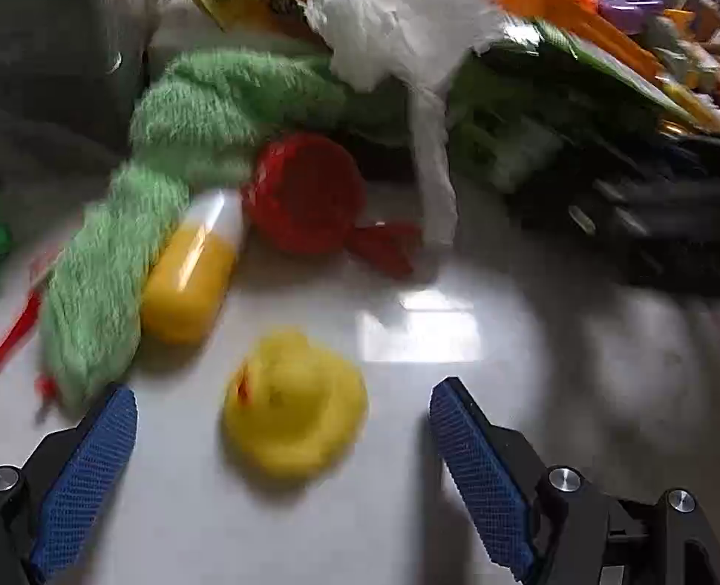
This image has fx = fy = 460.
**Question:** Check whether the distance from the camera to the point at x=429, y=554 exceeds 16 centimeters.
**Answer:** no

**Question:** At what distance from the camera does the point at x=75, y=123 appear, in centimetres? Tell me briefly.
**Answer:** About 13.3 centimeters from the camera.

**Question:** Distance of the point at x=194, y=448 from the lens, in centimetres? Tell me briefly.
**Answer:** About 11.1 centimeters.

